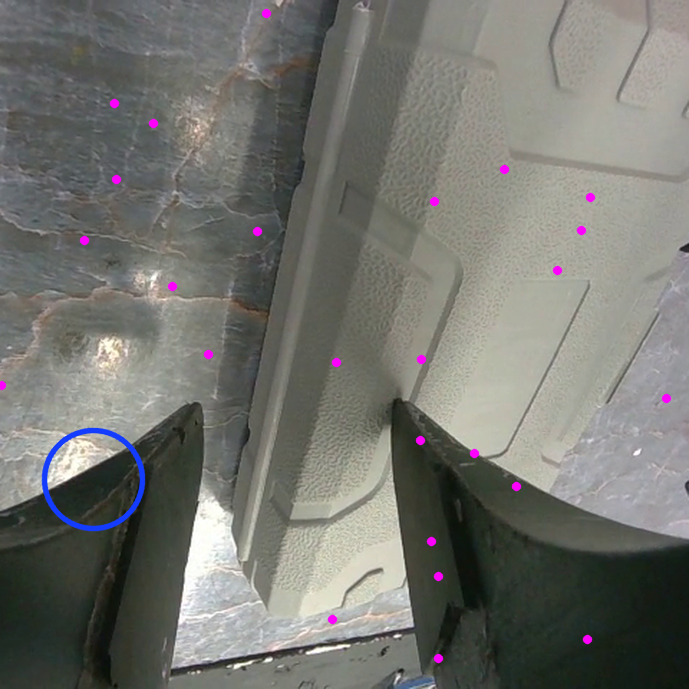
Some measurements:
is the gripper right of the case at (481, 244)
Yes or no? No
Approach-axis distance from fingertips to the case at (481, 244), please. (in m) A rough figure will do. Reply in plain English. Around 0.02 m forward.
